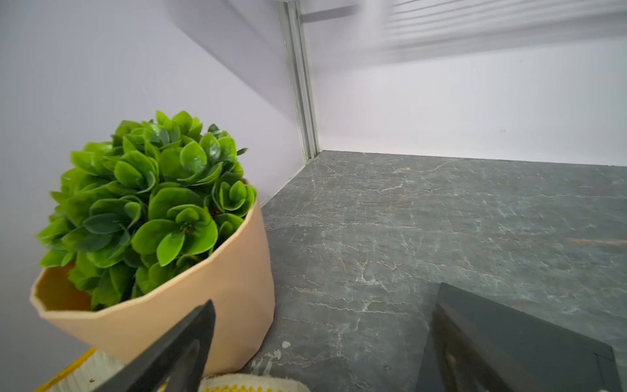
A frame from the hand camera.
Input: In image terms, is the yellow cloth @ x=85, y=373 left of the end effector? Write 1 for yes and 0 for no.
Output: 1
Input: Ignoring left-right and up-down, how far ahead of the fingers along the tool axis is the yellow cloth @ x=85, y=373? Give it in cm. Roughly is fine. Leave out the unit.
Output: 4
